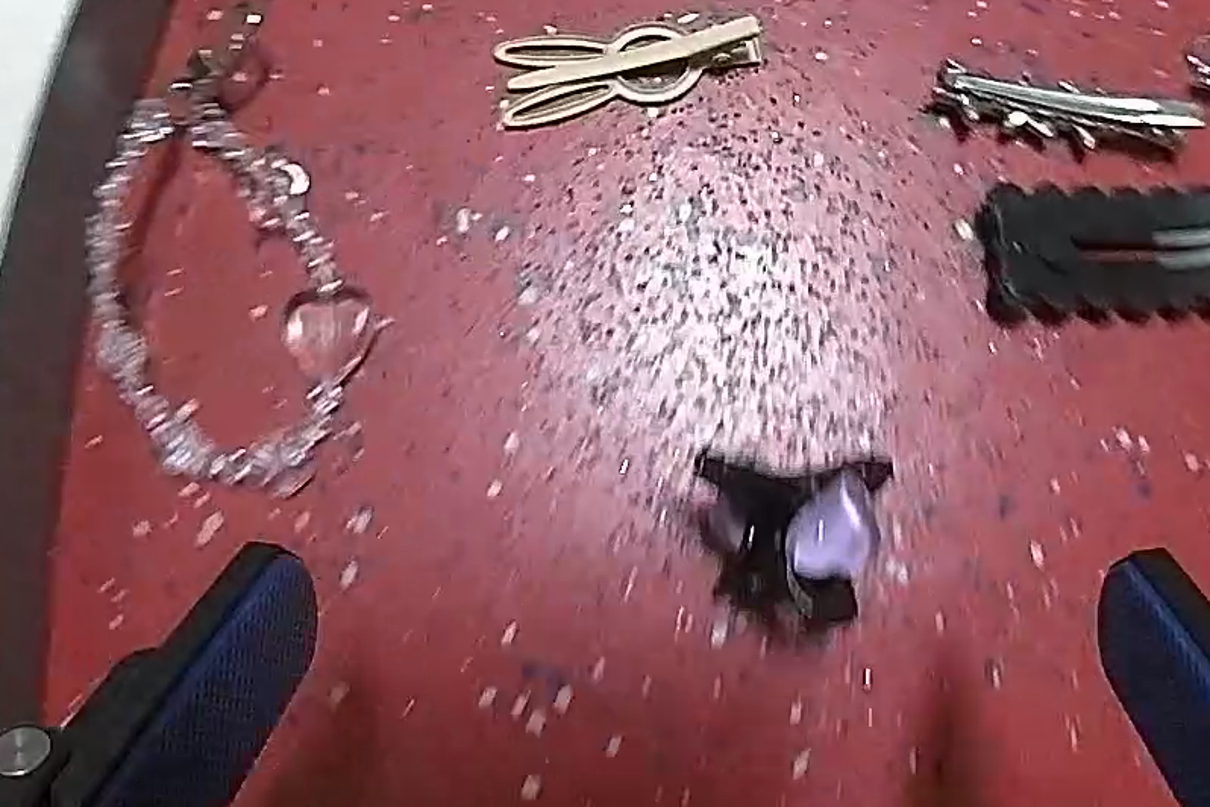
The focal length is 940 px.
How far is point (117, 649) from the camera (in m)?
0.151
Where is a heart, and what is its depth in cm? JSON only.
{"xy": [206, 279], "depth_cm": 17.4}
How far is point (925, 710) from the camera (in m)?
0.159
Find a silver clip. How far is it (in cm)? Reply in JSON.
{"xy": [1065, 114], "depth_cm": 19.2}
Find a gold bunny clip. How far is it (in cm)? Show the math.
Position in the image: (625, 61)
Edges: (504, 85), (764, 56)
Apparent size = sqrt((764 - 504)**2 + (85 - 56)**2) = 262 px
Real size ~ 5.5 cm
Depth = focal length * real size / apparent size = 940 * 5.5 / 262 = 19.7 cm
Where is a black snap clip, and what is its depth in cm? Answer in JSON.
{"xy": [1147, 251], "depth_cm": 18.4}
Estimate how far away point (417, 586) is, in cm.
16.1
